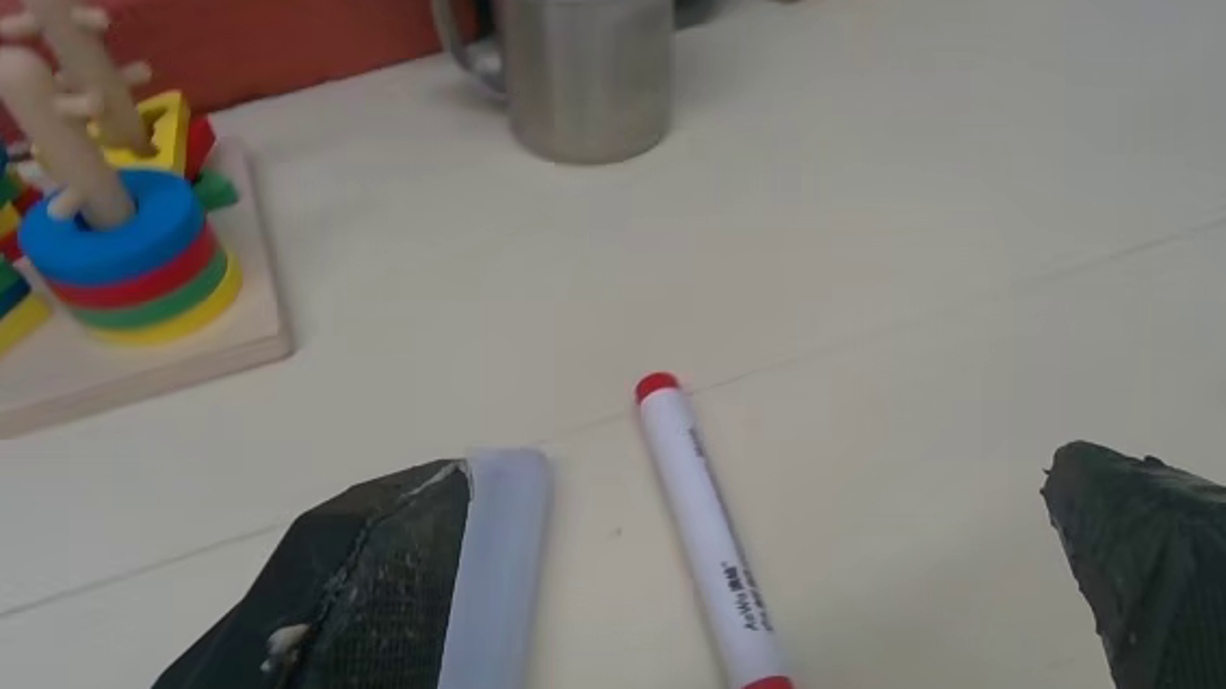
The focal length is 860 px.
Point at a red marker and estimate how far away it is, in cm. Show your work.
Position in the image: (739, 620)
Edge pixels: (706, 615), (761, 597)
Size in pixels = √((761 - 706)² + (615 - 597)²) = 58 px
True size ≈ 1.5 cm
Depth = focal length · true size / size in pixels = 860 · 1.5 / 58 = 22.2 cm
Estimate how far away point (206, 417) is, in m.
0.267
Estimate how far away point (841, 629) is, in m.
0.214
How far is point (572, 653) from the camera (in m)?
0.212
